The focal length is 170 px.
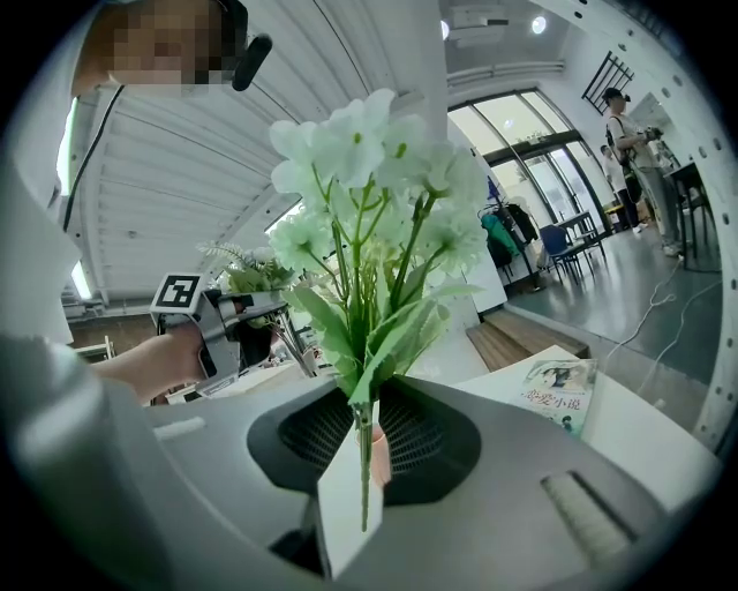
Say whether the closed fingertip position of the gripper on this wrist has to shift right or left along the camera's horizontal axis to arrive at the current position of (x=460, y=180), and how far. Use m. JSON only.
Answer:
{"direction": "right", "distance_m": 0.061}

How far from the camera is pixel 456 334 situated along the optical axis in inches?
103.89

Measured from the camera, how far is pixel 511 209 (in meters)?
2.256

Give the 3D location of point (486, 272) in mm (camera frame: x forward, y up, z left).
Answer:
(2375, 261, -1775)

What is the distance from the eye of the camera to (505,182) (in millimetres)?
2579

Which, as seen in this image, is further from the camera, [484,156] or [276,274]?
[484,156]

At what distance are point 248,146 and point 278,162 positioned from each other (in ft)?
1.332

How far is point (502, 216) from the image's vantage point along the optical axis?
233.8 centimetres

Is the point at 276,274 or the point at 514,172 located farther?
the point at 514,172

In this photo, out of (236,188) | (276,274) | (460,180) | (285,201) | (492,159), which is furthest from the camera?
(492,159)

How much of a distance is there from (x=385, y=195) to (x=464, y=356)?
2.359 meters

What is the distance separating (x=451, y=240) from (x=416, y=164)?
0.050 metres

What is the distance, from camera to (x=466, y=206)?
94mm

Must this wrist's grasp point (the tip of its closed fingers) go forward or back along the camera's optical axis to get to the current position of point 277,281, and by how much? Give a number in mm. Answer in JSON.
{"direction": "forward", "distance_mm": 156}

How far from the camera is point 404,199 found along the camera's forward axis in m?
0.092

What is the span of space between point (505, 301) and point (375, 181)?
305.9cm

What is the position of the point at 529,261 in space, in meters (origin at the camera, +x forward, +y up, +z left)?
(2.226, 0.465, -2.597)

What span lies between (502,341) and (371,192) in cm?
222.2

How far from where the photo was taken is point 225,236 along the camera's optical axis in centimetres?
221.1

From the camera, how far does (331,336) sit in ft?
0.315

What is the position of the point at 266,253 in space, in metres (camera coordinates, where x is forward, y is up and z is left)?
(0.260, 0.060, 0.170)

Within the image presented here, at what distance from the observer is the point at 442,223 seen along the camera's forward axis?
0.098m

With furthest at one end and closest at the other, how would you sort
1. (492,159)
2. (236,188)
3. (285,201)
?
(492,159), (285,201), (236,188)

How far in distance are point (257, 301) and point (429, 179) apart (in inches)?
9.83

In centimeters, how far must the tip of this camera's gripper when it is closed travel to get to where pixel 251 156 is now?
225.8

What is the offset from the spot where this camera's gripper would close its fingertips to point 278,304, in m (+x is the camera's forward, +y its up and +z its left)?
(0.143, 0.031, 0.133)

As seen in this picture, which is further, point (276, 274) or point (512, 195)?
point (512, 195)
